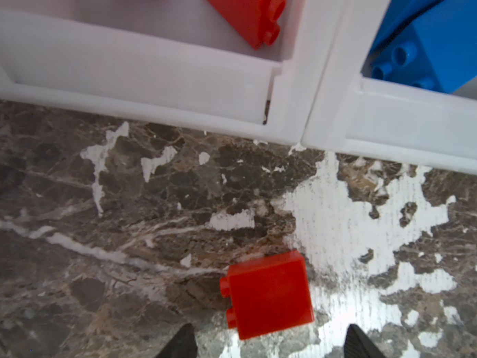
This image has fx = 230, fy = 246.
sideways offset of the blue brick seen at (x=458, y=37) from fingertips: Right: 3.1 inches.
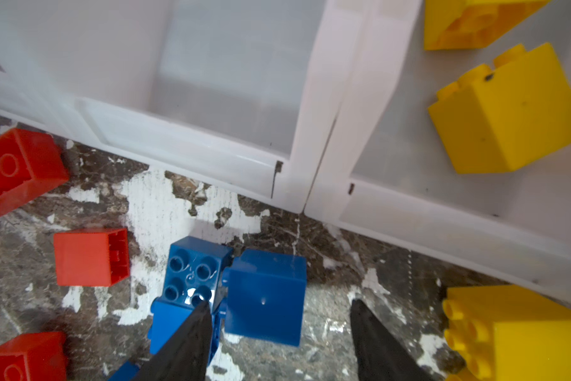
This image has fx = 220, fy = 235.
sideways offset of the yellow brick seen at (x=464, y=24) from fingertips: Right: 3.4 inches.
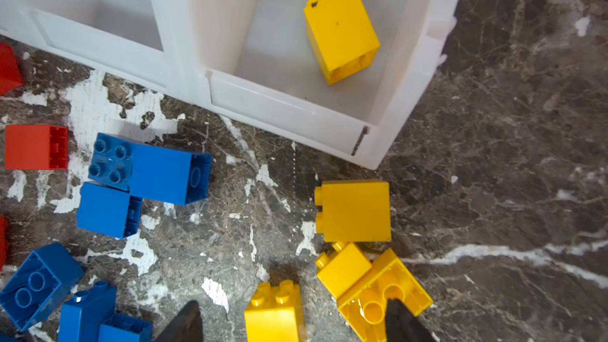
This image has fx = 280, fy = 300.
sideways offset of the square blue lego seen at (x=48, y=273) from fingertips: Left: 6.9 inches.
